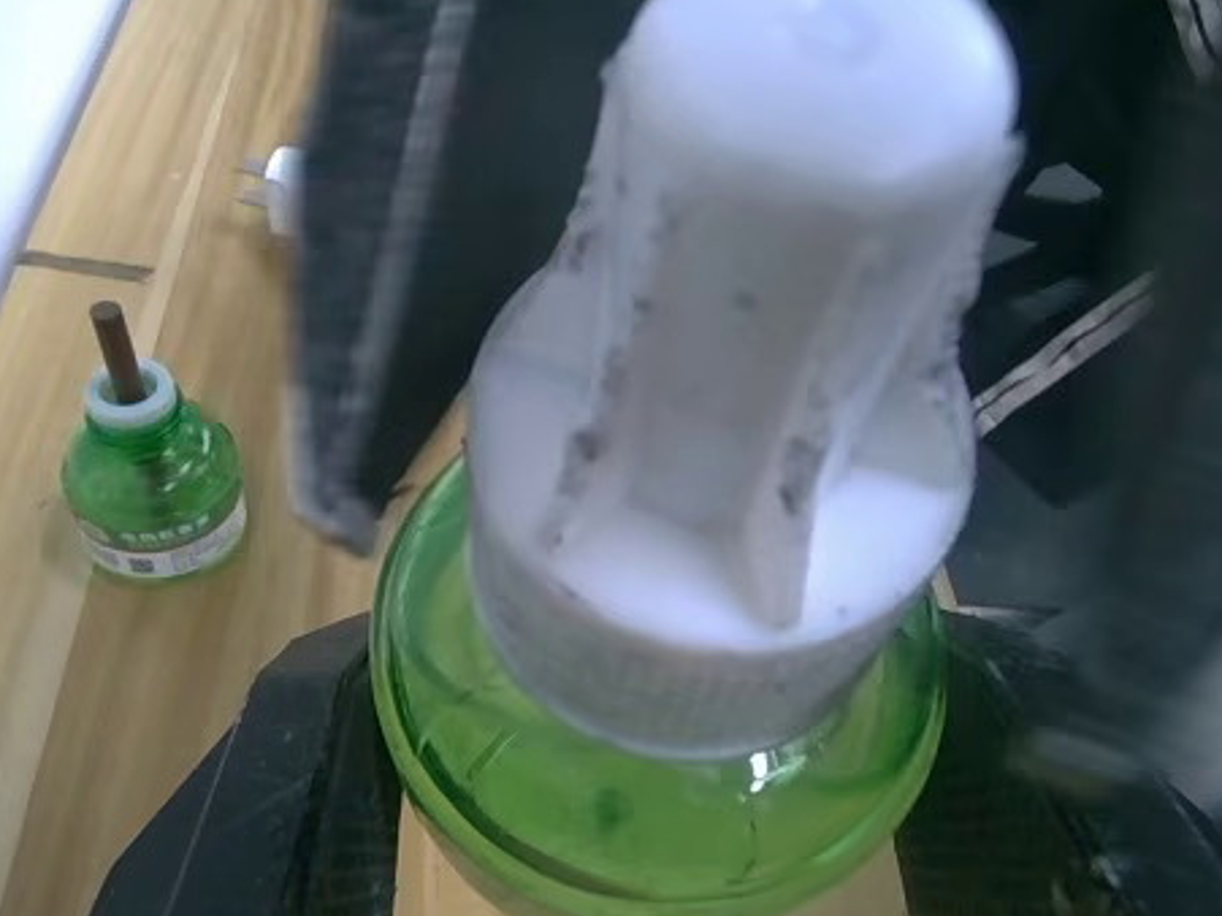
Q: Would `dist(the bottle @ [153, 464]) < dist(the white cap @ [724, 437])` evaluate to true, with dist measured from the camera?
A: No
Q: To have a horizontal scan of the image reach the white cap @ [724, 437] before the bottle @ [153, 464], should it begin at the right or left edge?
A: Right
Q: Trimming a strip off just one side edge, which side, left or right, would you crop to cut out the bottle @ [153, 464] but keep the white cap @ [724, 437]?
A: Left
